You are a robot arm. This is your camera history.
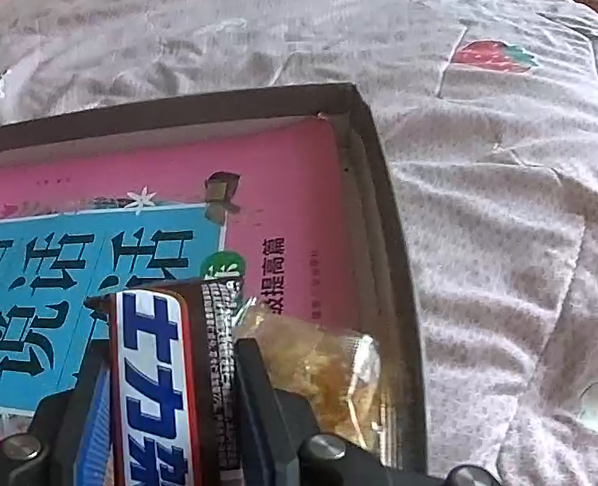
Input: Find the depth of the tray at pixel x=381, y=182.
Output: 203 millimeters
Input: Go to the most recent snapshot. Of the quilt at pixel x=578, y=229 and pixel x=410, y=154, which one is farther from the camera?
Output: Pixel x=410, y=154
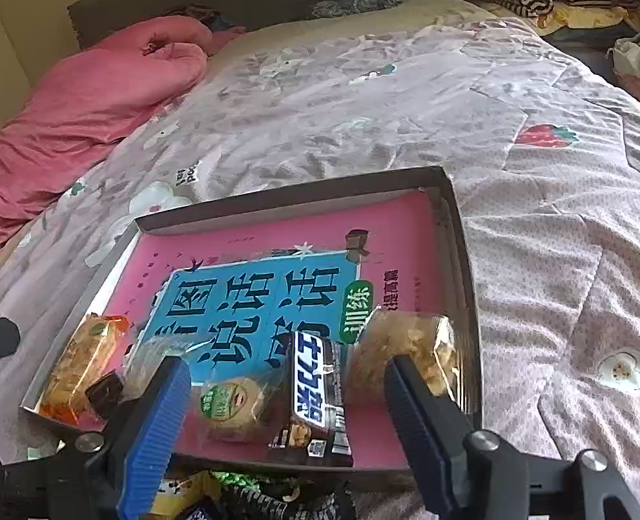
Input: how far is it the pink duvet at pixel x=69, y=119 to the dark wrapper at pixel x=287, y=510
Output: 793 millimeters
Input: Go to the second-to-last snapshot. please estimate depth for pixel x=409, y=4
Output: 430 millimeters
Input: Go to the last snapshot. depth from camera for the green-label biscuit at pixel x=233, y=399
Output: 191 millimeters
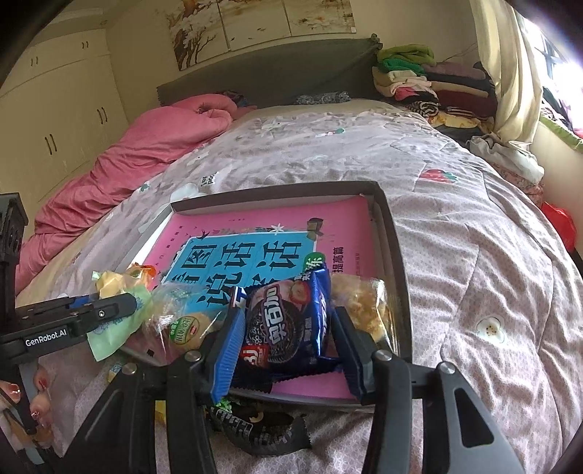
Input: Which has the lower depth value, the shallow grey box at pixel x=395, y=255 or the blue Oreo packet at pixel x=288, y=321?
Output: The blue Oreo packet
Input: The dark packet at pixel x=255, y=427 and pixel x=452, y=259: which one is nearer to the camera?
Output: The dark packet at pixel x=255, y=427
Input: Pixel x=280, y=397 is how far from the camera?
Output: 100 millimeters
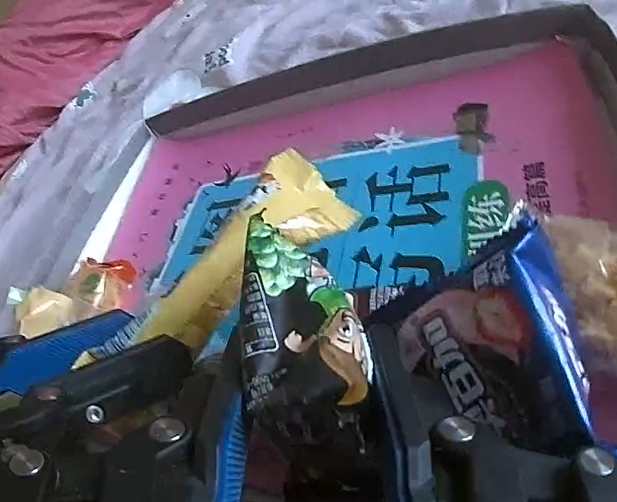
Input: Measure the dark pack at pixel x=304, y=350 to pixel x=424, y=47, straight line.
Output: 195 millimeters
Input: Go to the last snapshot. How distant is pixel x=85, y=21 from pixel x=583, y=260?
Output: 771 millimeters
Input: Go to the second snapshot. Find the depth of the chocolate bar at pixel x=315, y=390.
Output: 189 millimeters
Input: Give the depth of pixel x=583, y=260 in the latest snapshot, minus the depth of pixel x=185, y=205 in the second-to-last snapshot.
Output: -202 millimeters
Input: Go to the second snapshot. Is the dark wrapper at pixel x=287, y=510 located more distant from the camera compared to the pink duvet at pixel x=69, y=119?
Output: Nope
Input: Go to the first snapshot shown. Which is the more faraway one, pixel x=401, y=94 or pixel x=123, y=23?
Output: Pixel x=123, y=23
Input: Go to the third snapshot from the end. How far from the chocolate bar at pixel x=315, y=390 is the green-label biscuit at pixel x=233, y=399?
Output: 42 millimeters
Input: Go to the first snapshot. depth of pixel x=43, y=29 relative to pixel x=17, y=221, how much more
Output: 212 millimeters
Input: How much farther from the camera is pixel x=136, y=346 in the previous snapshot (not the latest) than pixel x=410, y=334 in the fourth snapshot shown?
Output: 44 millimeters
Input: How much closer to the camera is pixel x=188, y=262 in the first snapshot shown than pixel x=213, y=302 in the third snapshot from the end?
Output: 84 millimeters
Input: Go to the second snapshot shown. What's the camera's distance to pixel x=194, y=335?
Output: 272 millimeters
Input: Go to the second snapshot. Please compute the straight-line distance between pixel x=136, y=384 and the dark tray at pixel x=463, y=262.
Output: 210 millimeters
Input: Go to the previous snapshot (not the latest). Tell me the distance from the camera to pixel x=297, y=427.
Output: 89 millimeters
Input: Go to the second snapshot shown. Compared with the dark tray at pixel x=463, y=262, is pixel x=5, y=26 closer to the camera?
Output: Nope
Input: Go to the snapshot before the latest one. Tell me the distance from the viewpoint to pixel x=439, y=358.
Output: 121 millimeters
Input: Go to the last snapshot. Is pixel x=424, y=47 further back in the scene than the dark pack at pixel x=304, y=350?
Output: Yep
